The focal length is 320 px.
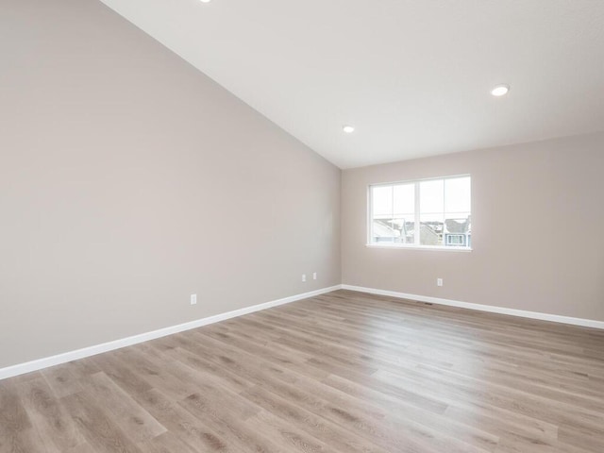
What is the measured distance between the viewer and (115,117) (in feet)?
10.5

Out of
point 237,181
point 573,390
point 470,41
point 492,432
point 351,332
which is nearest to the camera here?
point 492,432

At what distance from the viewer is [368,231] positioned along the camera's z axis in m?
5.86

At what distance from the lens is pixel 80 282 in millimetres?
2977

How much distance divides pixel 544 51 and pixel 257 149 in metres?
3.33

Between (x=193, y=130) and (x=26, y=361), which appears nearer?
(x=26, y=361)

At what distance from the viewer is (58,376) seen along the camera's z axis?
2.61m

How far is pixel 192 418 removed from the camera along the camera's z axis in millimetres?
2006

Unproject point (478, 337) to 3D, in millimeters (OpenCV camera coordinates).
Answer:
(1932, 1211, 3457)

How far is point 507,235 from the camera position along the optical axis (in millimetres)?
4379

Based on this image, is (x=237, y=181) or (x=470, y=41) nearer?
(x=470, y=41)

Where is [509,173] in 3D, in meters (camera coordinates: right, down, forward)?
(2.85, -0.73, 4.36)

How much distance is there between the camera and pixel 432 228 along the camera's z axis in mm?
5164

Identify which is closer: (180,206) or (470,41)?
(470,41)

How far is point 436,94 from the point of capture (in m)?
3.53

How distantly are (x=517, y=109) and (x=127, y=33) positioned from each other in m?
4.30

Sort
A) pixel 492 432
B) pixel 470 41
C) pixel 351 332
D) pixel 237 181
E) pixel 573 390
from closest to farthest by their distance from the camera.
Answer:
pixel 492 432 → pixel 573 390 → pixel 470 41 → pixel 351 332 → pixel 237 181

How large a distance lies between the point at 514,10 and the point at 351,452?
127 inches

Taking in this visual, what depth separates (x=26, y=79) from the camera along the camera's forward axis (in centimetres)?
268

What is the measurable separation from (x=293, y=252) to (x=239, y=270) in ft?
3.68

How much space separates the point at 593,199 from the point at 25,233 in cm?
596

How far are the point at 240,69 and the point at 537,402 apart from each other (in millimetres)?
4160

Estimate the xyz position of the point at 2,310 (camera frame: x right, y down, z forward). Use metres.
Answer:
(-2.43, 0.68, 2.56)
